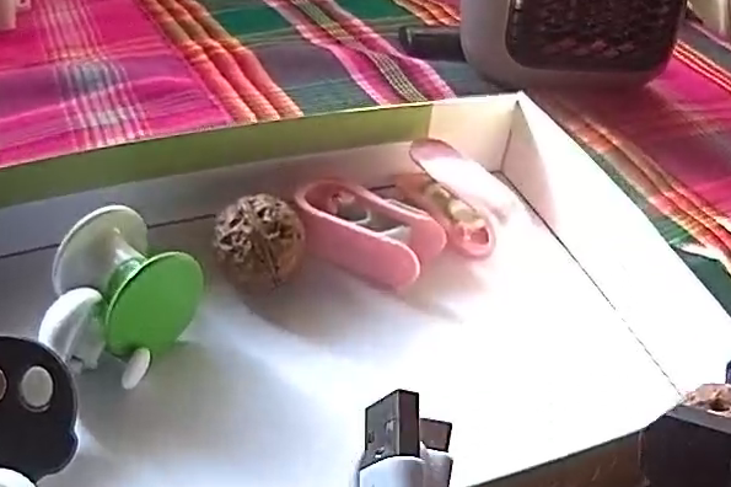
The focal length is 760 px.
Which border of the frame, right or left, lies nearest the shallow box at [586, 470]? Answer in JSON.
=> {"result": "right"}
Would shoving the walnut leftward bring it closer to the middle of the picture? Answer in JSON.
=> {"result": "no"}
To back away from the walnut, should the gripper move toward the left or right side of the image? Answer in JSON.
=> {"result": "right"}
If the shallow box at [586, 470] were dragged vertically to the bottom of the photo, would the bottom-left quarter contain it? Answer in JSON.
=> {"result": "no"}
